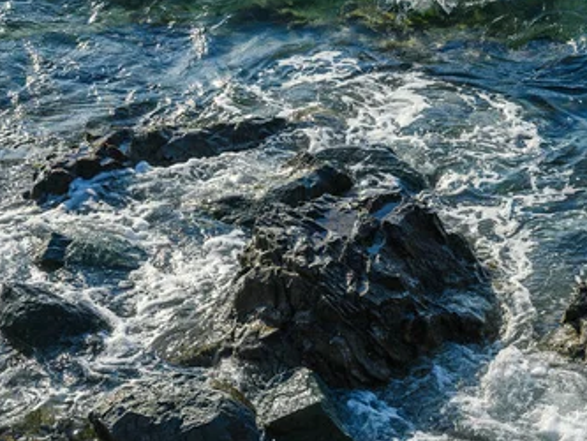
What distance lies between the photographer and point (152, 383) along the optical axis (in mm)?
9380

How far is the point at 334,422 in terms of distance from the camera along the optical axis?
8.97 m

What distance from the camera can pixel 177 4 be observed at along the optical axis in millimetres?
20170

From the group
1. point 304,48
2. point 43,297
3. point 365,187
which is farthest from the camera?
point 304,48

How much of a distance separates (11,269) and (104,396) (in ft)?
9.39

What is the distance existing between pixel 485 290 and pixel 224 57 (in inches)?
317

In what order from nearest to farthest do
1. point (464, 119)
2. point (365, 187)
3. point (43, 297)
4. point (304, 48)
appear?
point (43, 297) < point (365, 187) < point (464, 119) < point (304, 48)

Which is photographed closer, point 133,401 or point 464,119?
point 133,401

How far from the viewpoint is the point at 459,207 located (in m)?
13.1

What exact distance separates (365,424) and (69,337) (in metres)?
2.97

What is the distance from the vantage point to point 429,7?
18974 mm

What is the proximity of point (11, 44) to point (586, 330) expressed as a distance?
1142 cm

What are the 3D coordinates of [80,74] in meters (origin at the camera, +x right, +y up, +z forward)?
(-3.11, 2.12, 17.41)

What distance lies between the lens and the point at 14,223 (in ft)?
42.8

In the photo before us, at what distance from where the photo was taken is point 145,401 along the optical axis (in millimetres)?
8963

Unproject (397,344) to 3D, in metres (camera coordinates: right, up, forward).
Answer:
(0.91, -1.08, 10.19)

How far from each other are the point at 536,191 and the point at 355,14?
682cm

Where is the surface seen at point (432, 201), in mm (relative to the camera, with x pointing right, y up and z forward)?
(1569, 209, 13195)

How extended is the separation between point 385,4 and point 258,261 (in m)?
9.63

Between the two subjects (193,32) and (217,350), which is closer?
(217,350)

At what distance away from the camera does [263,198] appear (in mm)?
12748

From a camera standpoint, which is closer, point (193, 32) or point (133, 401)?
point (133, 401)

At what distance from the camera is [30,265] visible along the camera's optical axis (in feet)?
39.8
